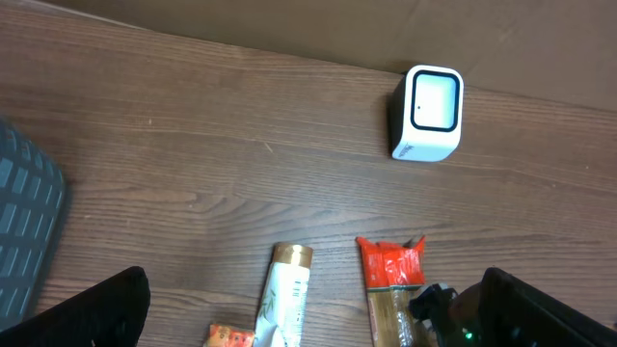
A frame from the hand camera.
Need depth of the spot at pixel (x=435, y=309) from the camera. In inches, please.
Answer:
Roughly 13.1in.
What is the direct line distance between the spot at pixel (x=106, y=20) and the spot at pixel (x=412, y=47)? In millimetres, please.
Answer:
487mm
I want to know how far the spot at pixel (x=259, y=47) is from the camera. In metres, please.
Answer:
About 0.518m.
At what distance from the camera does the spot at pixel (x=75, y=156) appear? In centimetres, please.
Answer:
It's about 41.8cm away.
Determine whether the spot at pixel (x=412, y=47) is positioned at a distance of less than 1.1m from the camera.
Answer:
Yes
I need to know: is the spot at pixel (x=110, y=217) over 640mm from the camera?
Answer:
No
